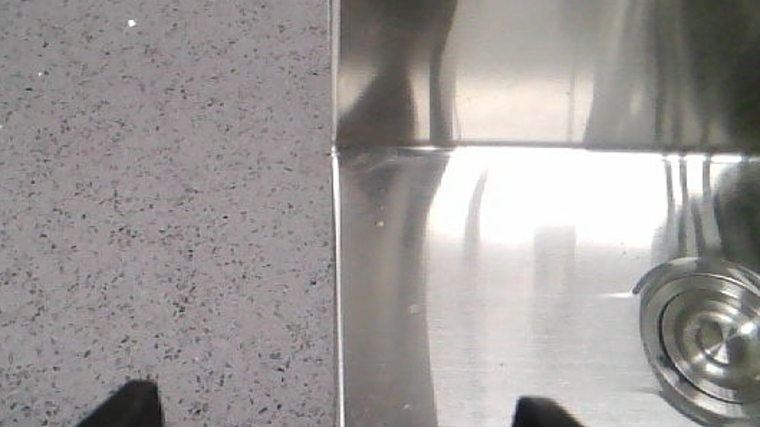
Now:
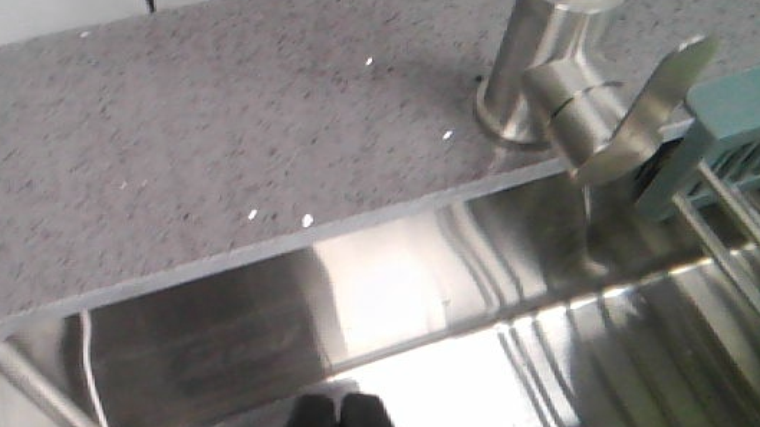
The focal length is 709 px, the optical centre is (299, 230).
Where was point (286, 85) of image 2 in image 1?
out of view
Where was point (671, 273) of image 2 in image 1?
out of view
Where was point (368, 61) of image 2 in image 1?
out of view
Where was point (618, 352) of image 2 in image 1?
out of view
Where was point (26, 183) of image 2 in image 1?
out of view
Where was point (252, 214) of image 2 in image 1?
out of view
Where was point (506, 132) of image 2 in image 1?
out of view
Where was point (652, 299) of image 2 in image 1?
out of view
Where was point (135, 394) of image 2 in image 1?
[382, 82]
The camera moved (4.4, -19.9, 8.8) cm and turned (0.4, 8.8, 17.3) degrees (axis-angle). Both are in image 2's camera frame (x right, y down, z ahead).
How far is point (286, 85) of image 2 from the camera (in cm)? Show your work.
In image 1: out of view, so can't triangulate
Estimated depth ≈ 38.9 cm
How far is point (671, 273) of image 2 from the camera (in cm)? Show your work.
In image 1: out of view, so can't triangulate
Estimated depth ≈ 53.7 cm
